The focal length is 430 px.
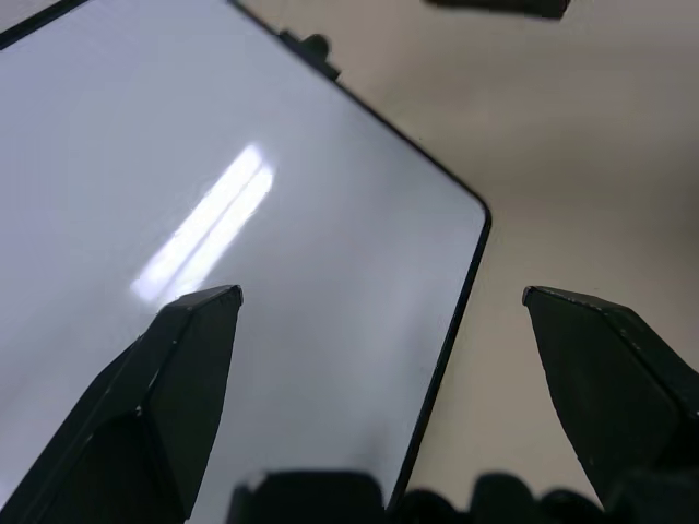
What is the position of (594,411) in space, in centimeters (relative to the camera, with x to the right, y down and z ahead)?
(4.4, 2.6, 7.6)

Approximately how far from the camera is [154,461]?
62 mm

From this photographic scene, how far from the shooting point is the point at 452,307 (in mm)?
173

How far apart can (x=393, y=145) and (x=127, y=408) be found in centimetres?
16.3

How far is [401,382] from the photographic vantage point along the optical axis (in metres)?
0.149

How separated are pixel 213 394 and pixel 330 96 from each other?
14.7 centimetres

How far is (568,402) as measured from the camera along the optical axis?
0.277ft

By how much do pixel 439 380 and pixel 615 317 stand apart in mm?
90

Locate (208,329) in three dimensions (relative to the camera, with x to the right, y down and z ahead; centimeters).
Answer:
(-2.6, 1.2, 8.0)

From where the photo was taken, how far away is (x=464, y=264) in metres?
0.186

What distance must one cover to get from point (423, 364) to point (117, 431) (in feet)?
0.375

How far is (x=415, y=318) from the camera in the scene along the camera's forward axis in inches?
6.43

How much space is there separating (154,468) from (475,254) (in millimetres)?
160

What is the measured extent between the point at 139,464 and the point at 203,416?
1.5 cm

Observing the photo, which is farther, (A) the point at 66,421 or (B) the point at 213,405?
(B) the point at 213,405

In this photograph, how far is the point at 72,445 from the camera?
5.5 cm

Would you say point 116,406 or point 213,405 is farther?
point 213,405

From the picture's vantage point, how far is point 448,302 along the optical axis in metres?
0.173

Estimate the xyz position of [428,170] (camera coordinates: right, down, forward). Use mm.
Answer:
(36, -43, 198)

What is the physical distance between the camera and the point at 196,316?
7.4 cm

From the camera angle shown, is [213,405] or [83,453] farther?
[213,405]
